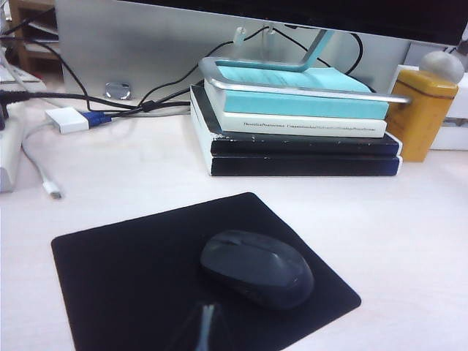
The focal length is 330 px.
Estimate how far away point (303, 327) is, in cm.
25.9
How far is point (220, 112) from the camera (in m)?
0.452
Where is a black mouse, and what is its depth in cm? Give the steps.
Position in the image: (254, 263)
Edges: (210, 239), (310, 294)
Size in the image = √((310 - 210)² + (294 - 239)²) = 114 px
Physical size ≈ 9.4 cm
Distance from the camera = focal length × physical size / size in the image = 330 × 9.4 / 114 = 27.2 cm
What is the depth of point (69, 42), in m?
0.555
